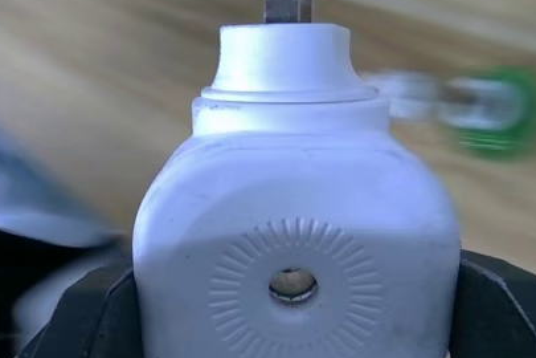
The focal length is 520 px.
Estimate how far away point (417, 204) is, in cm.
8.2
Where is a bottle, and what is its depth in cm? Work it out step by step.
Position in the image: (295, 239)
Endpoints: (135, 224), (457, 224)
Size in pixels = 457 - 135 = 322 px
True size ≈ 5.4 cm
Distance = focal length × true size / size in pixels = 520 × 5.4 / 322 = 8.7 cm
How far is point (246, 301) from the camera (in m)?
0.088
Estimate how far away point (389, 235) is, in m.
0.082
